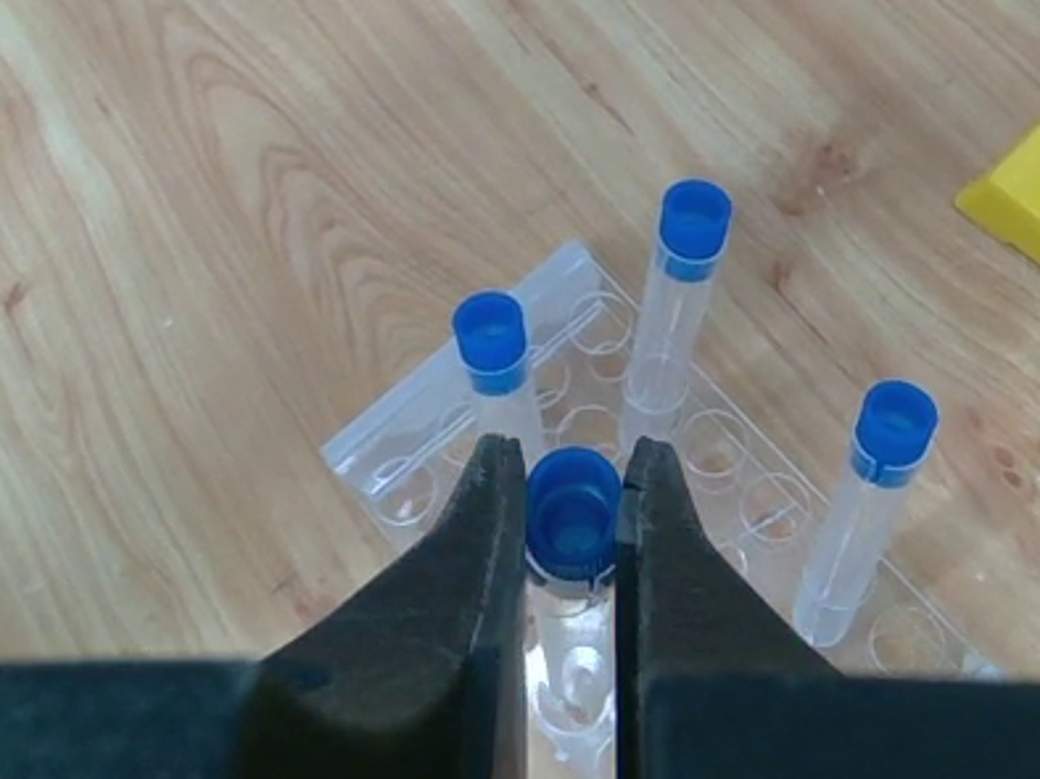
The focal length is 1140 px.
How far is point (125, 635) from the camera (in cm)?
27.3
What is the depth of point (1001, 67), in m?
0.310
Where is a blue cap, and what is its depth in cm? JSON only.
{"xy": [896, 423], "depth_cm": 18.8}
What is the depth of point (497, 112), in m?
0.318
